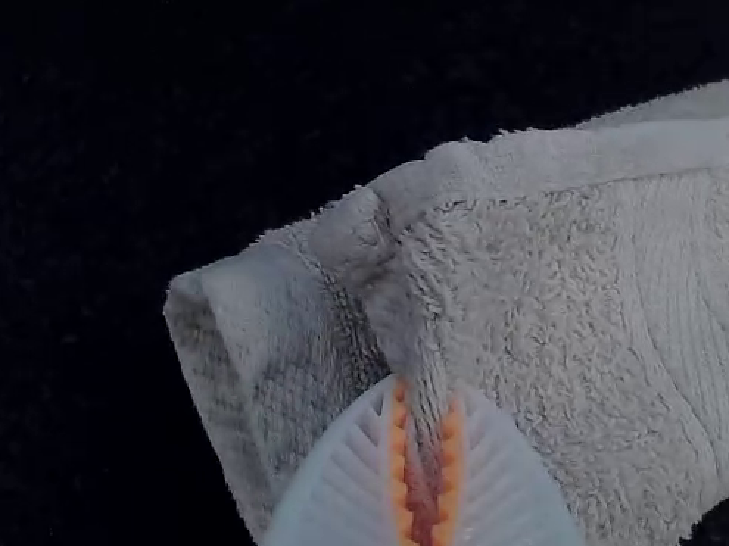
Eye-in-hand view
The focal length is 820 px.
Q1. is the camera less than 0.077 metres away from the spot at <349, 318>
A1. No.

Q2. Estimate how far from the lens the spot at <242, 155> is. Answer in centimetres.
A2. 17.7 centimetres.

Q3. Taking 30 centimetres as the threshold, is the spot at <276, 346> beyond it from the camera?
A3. No.

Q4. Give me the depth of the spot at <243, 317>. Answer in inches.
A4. 5.1 inches.

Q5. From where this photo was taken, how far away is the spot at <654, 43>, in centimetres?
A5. 21.7 centimetres.

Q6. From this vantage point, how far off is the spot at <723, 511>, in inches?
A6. 7.0 inches.

